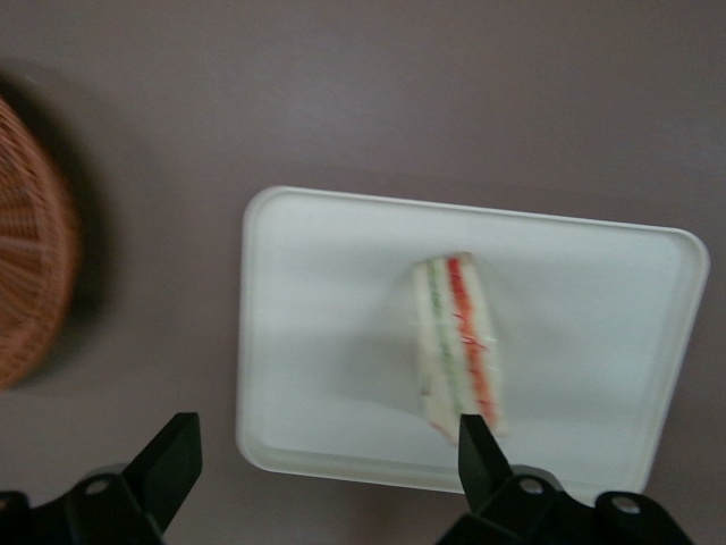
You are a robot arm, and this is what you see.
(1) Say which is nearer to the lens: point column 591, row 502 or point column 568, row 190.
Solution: point column 568, row 190
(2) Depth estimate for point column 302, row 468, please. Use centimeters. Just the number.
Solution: 41.9
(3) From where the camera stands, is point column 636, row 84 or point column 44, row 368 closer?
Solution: point column 636, row 84
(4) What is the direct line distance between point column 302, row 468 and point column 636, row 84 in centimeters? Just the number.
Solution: 43.3
